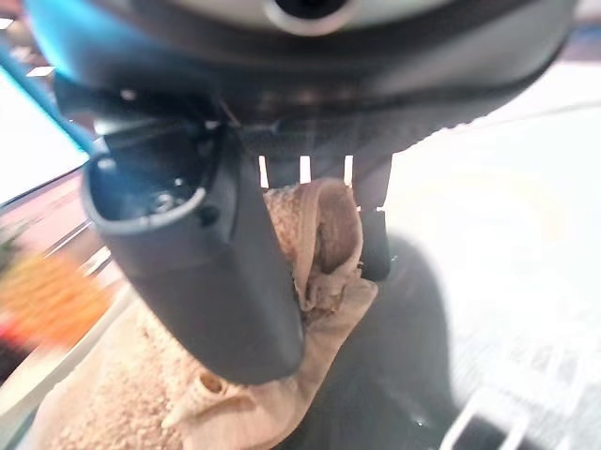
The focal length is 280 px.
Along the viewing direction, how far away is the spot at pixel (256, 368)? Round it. 8cm
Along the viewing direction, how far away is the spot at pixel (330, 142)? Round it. 6cm
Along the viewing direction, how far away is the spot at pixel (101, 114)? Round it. 5cm
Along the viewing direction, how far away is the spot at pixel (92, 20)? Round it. 4cm
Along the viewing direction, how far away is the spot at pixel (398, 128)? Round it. 6cm
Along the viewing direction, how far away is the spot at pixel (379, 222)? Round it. 10cm
